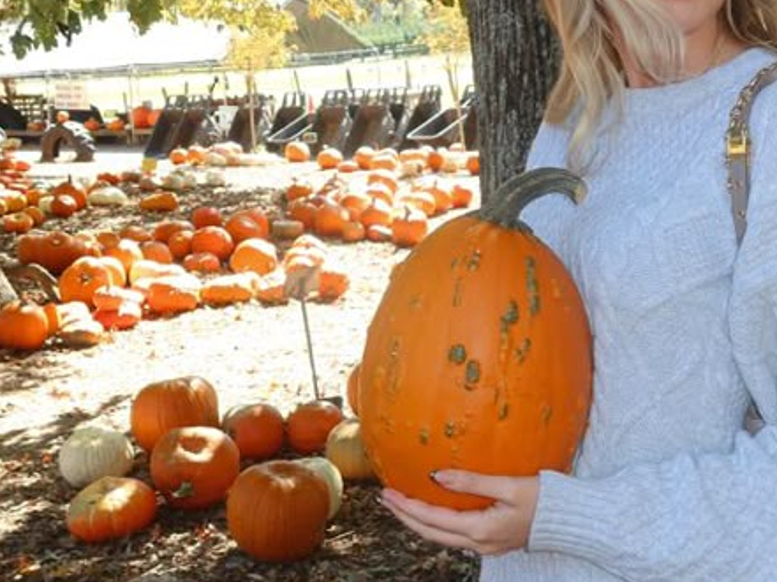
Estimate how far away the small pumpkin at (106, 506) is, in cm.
478.9
